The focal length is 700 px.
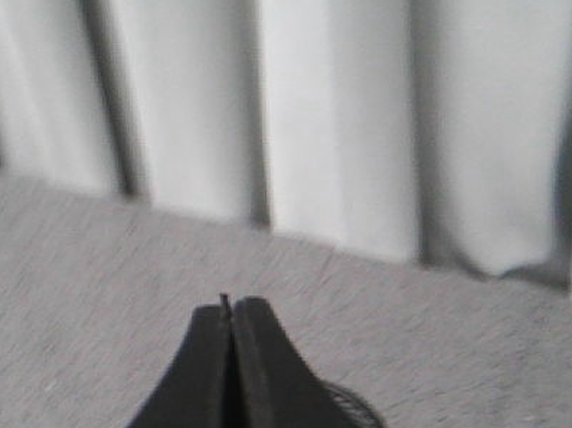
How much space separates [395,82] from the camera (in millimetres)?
511

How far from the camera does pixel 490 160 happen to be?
55.1 cm

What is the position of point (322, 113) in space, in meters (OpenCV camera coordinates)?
(0.027, -0.076, 0.530)

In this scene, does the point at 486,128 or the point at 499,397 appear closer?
the point at 499,397

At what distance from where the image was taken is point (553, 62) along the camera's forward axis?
1.568ft

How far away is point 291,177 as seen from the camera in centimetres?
59.3

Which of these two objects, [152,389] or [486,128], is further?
[486,128]

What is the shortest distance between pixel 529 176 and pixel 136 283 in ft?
1.047

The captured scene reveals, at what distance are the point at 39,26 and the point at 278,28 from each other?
0.209 meters

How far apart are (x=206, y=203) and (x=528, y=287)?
0.278m

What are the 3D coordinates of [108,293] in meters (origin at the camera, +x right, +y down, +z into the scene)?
(-0.145, 0.065, 0.573)

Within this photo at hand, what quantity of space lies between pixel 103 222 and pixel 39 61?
155mm

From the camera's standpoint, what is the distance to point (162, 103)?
0.584 m

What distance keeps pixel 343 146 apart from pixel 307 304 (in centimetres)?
12.6

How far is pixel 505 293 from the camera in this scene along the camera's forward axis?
559 mm

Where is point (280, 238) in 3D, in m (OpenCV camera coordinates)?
(-0.005, 0.021, 0.615)

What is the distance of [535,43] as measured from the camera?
0.475 metres

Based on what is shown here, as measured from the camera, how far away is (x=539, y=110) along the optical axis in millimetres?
505

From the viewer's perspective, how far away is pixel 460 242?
0.615 m

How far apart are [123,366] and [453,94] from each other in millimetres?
314

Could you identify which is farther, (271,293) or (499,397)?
(271,293)

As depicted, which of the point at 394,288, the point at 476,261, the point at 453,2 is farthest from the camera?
the point at 476,261

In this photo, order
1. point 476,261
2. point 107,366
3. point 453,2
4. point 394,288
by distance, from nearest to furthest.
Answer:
point 453,2 < point 107,366 < point 394,288 < point 476,261
